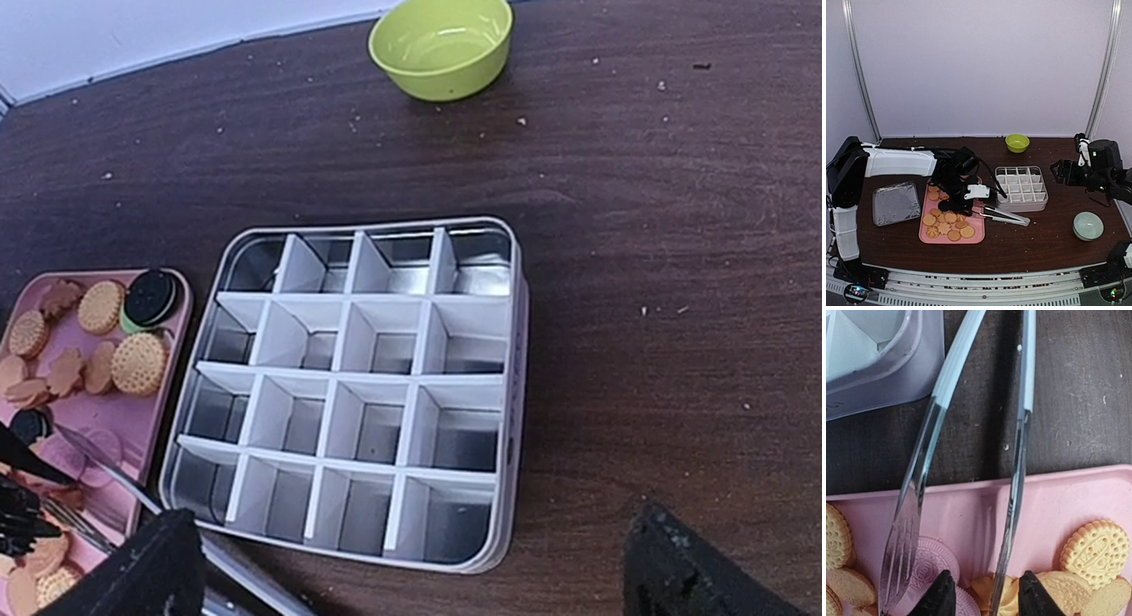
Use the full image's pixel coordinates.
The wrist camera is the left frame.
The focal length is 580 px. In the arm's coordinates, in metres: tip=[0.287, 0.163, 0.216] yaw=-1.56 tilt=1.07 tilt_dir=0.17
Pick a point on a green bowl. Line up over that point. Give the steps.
Green bowl: pixel (477, 63)
Spot straight below the gripper: (527, 575)
Offset right in the image ≈ 0.012 m (measured in the arm's xy plane; from this camera angle, the point appears left of the landing spot)
Offset up in the image ≈ 0.319 m
Image right, in the arm's axes = (cos(yaw), sin(yaw)) = (cos(-1.56), sin(-1.56)) = (0.011, -1.000)
Image up, in the arm's axes = (-sin(yaw), cos(yaw)) = (1.000, 0.011)
Move = offset right × image right + offset up × image up = 0.012 × (0.011, -1.000) + 0.319 × (1.000, 0.011) = (0.319, -0.008) m
New position = tip + move = (0.287, 0.163) + (0.319, -0.008) = (0.606, 0.155) m
Length of the move = √(0.319² + (-0.008)²) = 0.319 m
Lined up before the move (within 0.02 m)? 0.319 ≥ 0.02, so no
